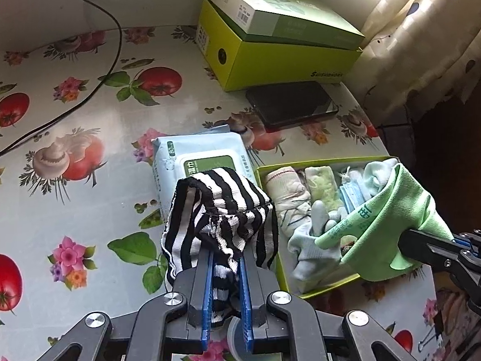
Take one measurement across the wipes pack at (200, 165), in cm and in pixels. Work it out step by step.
Real size ≈ 9.7 cm
Edges: (155, 182), (245, 149)
Size in pixels = √((245 - 155)² + (182 - 149)²) = 96 px
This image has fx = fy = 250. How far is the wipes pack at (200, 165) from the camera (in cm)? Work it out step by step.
Distance = focal length × real size / size in pixels = 250 × 9.7 / 96 = 25.3 cm
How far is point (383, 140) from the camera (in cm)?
64.9
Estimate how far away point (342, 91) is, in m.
0.45
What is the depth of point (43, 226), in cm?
23.2
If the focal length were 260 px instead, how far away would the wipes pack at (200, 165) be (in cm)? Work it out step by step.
Distance = focal length × real size / size in pixels = 260 × 9.7 / 96 = 26.3 cm
